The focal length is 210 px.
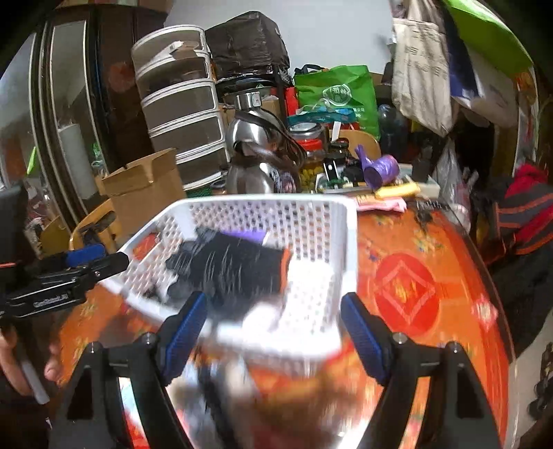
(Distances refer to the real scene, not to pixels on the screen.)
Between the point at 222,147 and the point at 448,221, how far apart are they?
25.29 inches

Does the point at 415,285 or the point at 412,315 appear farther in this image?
the point at 415,285

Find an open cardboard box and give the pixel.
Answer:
[145, 194]

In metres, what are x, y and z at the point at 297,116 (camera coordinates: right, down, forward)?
(0.107, -0.557, 0.863)

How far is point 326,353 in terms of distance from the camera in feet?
0.366

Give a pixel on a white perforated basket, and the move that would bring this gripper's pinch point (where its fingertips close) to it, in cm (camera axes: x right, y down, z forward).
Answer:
(311, 220), offset (5.2, -6.0, 16.3)

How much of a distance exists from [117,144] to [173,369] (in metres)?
1.134

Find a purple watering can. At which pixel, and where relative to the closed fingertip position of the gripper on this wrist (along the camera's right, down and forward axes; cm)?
(380, 169), offset (25.3, -19.8, 31.2)

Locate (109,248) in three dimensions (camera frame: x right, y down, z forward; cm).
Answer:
(-43.7, 2.9, 44.1)

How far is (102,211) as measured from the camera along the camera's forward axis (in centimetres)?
55.7

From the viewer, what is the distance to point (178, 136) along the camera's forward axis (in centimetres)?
49.4

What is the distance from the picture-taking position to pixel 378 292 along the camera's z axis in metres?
0.275

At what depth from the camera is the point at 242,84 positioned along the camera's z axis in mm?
733

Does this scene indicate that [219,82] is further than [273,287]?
Yes

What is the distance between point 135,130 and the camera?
891mm

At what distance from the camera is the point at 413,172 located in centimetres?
46.7

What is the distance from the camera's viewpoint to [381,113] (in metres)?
0.784

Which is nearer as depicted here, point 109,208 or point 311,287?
point 311,287

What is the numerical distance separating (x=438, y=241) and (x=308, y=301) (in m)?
0.296

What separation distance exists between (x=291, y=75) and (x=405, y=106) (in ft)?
2.477

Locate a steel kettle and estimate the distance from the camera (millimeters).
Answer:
[255, 151], 349 millimeters
